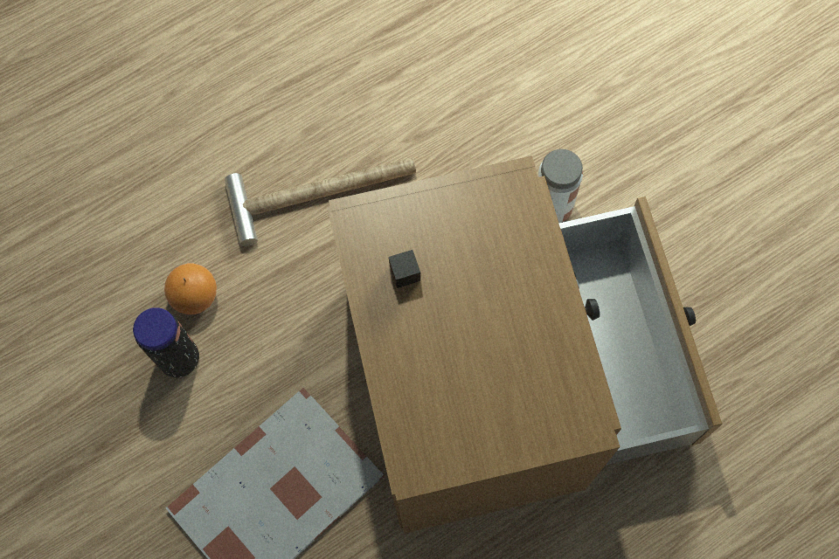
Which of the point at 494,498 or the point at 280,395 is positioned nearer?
the point at 494,498

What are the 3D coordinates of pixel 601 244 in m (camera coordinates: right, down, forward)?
(0.268, -0.052, 1.591)

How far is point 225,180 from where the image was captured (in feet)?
5.356

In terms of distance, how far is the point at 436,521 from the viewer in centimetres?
142.5

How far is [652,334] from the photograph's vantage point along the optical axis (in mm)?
1532

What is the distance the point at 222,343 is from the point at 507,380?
0.511 m

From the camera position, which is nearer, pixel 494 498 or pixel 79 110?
pixel 494 498

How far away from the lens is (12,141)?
66.30 inches

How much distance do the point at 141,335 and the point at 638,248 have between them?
68.4 centimetres

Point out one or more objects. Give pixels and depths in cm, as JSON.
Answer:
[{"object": "jar", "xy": [562, 180], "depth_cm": 149.6}, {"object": "block", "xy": [405, 268], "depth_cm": 124.8}]

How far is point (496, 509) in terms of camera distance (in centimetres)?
146.1

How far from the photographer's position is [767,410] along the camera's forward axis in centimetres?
152.0

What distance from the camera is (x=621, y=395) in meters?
1.513

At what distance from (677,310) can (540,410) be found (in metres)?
0.309

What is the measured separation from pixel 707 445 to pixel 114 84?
1058 mm

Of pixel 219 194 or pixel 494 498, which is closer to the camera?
pixel 494 498

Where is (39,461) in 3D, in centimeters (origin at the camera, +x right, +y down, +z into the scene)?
(-53.1, 25.5, 151.1)

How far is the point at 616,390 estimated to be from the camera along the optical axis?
151.5cm
